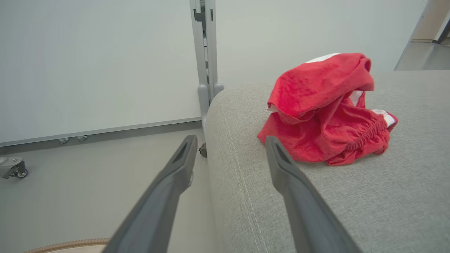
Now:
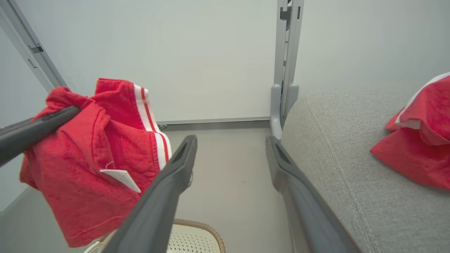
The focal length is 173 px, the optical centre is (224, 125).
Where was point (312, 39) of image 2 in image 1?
[227, 41]
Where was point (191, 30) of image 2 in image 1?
[100, 28]
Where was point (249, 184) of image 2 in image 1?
hidden
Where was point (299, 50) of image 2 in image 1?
[218, 51]
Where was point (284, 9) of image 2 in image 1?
[197, 10]
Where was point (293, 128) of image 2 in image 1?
[208, 125]
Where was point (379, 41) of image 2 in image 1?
[284, 44]
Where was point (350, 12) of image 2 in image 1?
[256, 17]
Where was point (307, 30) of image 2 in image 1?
[222, 33]
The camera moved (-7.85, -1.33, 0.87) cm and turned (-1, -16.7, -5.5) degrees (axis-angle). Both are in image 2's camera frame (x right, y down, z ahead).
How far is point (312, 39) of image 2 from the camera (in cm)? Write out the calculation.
In image 1: (227, 41)
Lens distortion: small
With the camera's turn undone = (227, 41) rotated by (1, 16.7, 5.5) degrees = (288, 36)
Shift in x = 288 - 312 = -24 px
Pixels from centre = 288 - 224 = 64 px
Depth = (focal length * move right - pixels from centre * move ahead) / shift = (173 * (-7.85) - 64 * 0.87) / (-24) = (-1358.05 - 55.68) / (-24) = -1413.73 / (-24) = 58.9 cm
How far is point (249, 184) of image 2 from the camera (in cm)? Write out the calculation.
In image 1: hidden, so can't triangulate
Depth by eye ~ 61.2 cm
